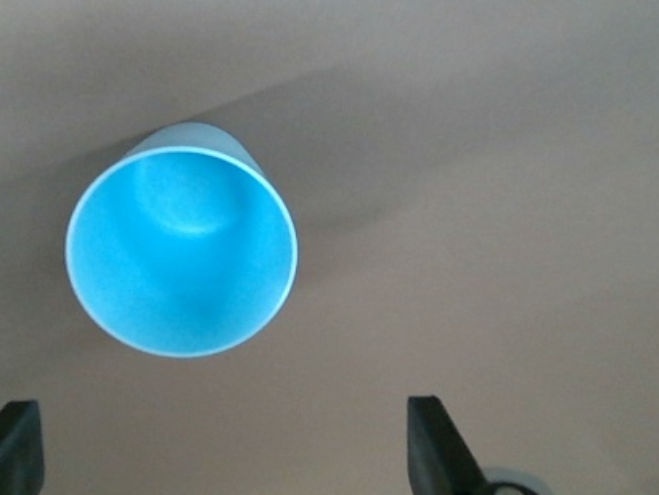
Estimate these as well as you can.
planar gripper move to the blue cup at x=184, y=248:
Left 2.5 cm, up 1.6 cm
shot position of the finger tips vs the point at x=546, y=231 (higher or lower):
Lower
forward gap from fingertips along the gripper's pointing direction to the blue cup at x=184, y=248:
11.7 cm
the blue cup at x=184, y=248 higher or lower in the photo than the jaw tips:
Higher
